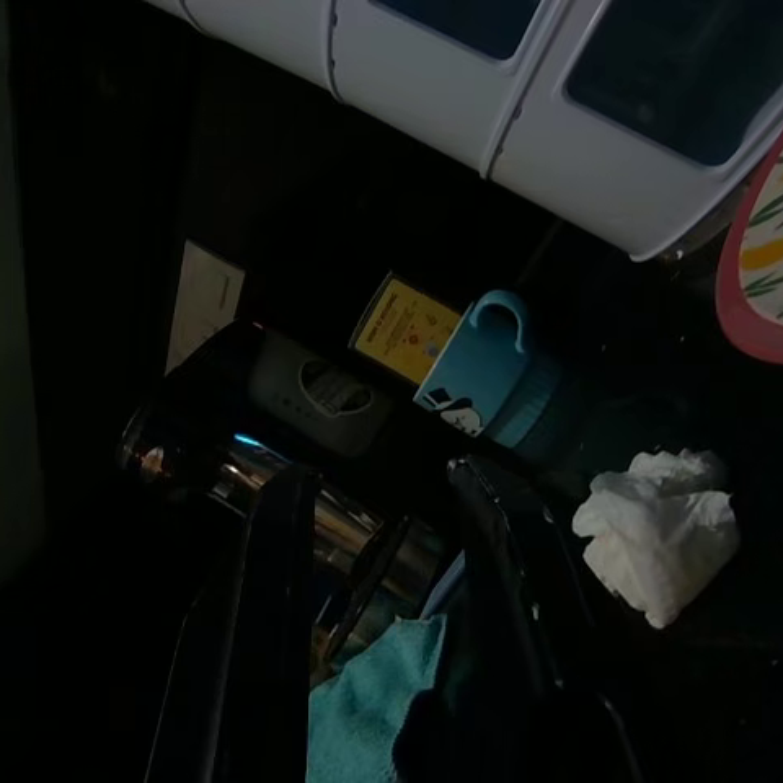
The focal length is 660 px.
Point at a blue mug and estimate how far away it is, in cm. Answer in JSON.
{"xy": [490, 384], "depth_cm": 47.0}
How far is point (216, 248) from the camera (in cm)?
79.9
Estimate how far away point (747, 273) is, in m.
0.20
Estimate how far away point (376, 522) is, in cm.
57.0
